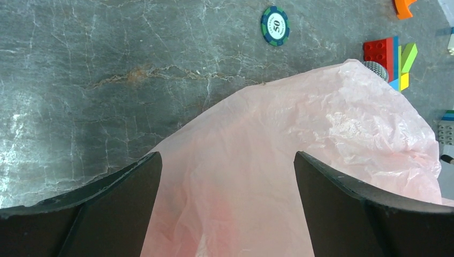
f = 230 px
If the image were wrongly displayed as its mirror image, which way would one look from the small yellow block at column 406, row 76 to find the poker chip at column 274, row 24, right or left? right
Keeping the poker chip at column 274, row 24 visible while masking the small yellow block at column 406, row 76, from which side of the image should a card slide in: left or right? right
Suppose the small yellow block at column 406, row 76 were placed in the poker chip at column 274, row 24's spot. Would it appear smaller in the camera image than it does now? no
